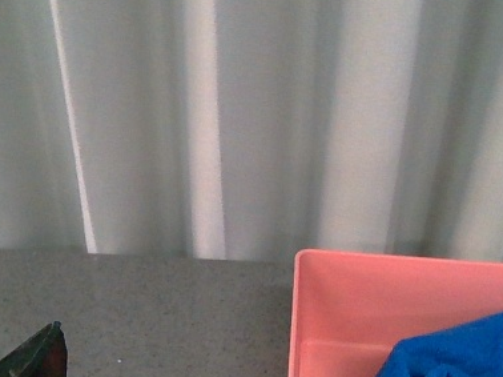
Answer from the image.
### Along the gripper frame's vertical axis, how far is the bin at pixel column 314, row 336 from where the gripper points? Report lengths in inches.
Down 11.5 inches

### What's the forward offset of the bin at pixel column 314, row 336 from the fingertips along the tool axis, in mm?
Roughly 322 millimetres

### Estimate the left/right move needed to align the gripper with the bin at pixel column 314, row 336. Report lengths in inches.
Right 2.8 inches

